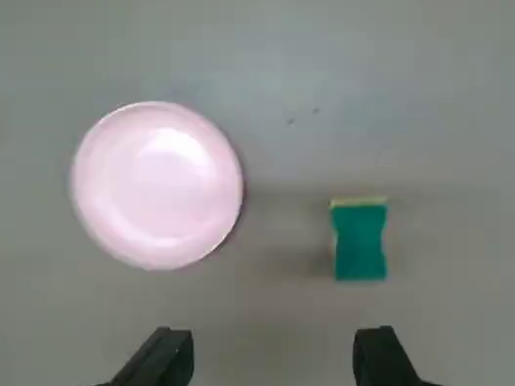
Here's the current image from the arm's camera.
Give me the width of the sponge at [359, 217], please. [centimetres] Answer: 6 centimetres
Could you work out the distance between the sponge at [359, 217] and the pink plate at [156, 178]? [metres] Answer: My estimate is 0.25 metres.
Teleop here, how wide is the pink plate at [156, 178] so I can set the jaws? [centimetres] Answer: About 20 centimetres.
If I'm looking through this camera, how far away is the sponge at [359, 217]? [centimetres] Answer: About 46 centimetres.
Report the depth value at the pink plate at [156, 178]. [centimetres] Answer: Estimated at 47 centimetres.
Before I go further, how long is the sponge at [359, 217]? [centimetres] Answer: Approximately 10 centimetres.
